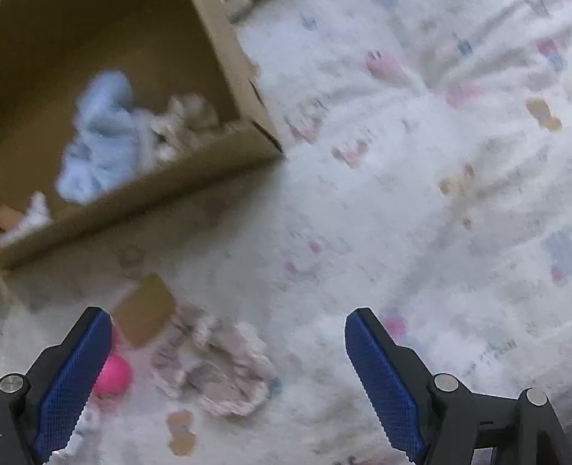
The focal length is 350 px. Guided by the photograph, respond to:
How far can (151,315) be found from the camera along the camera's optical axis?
193 mm

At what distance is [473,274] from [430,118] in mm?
95

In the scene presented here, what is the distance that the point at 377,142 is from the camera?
19.3 centimetres

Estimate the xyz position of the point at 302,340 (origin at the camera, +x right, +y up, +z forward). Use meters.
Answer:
(0.009, -0.052, 0.163)

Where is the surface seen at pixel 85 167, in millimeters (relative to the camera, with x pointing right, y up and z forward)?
(-131, 43, 199)

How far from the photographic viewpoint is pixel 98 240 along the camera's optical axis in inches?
9.16

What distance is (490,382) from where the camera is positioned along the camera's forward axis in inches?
5.38

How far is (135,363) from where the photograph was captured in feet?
0.651

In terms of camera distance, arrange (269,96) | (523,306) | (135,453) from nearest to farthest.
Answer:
(523,306) → (135,453) → (269,96)

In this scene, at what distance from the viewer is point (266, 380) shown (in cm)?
15.6

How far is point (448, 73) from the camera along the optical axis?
0.660 ft

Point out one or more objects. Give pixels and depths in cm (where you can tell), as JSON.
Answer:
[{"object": "brown card", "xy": [143, 314], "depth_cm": 19.5}, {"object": "cardboard box", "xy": [200, 173]}, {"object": "beige scrunchie", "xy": [186, 119], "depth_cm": 20.2}, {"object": "small white cloth", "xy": [29, 218]}, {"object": "light blue scrunchie", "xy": [98, 144], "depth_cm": 18.9}, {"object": "pink soft toy", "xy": [112, 377], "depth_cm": 18.3}]

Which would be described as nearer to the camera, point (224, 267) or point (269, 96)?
point (224, 267)

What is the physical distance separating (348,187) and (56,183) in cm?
23.5

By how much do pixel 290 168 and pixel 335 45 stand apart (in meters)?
0.105

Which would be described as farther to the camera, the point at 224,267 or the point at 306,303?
the point at 224,267

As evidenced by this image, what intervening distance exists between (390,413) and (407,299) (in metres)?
0.084

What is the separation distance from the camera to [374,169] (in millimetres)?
182
